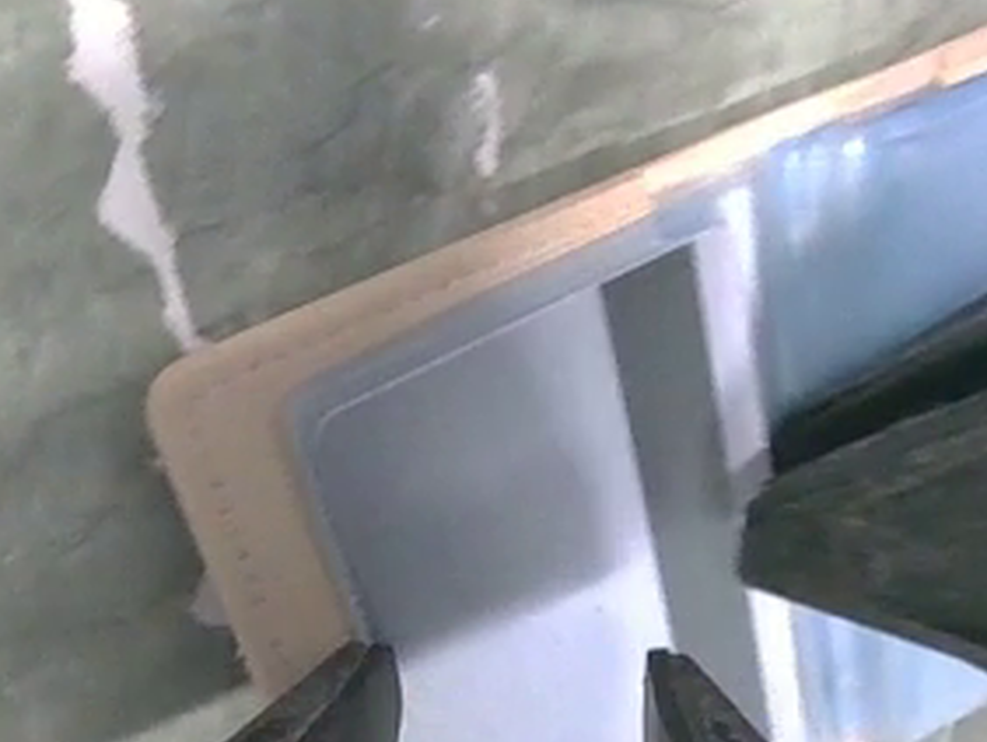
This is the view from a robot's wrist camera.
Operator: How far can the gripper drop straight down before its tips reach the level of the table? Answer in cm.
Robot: 2 centimetres
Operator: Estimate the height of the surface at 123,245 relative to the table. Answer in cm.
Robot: 0 centimetres
